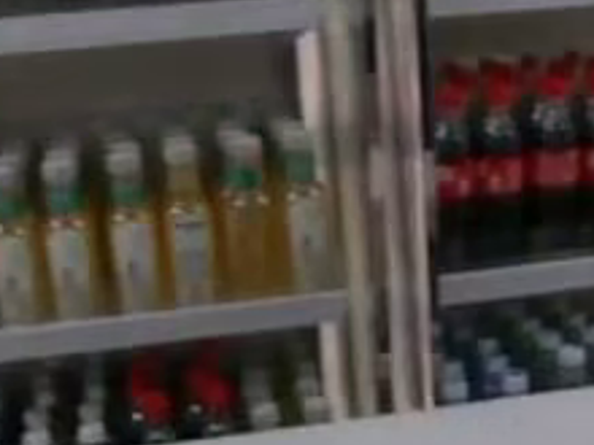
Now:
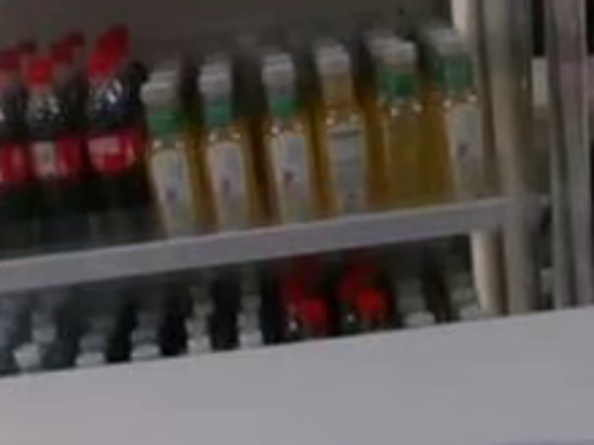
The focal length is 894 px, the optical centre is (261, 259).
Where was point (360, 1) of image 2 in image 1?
[211, 92]
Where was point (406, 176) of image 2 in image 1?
[252, 267]
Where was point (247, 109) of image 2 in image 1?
[91, 196]
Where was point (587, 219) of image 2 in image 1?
[426, 310]
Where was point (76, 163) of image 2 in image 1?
out of view
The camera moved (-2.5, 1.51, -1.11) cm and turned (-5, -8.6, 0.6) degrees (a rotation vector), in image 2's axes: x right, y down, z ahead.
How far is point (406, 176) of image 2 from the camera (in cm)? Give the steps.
In image 1: (252, 267)
Lens distortion: small
Without the rotation = (252, 267) rotated by (5, 8.6, -0.6) degrees = (387, 188)
Disparity in x = 387 − 406 = -19 px
Pixels from centre = 387 − 261 = 126 px
Depth = (focal length × move right − pixels from centre × move ahead) ÷ disparity = (894 × (-2.5) − 126 × (-1.11)) ÷ (-19) = (-2235 − (-139.86)) ÷ (-19) = -2095.14 ÷ (-19) = 110.3 cm
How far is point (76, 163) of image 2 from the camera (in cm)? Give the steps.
In image 1: out of view, so can't triangulate
Estimated depth ≈ 110.2 cm
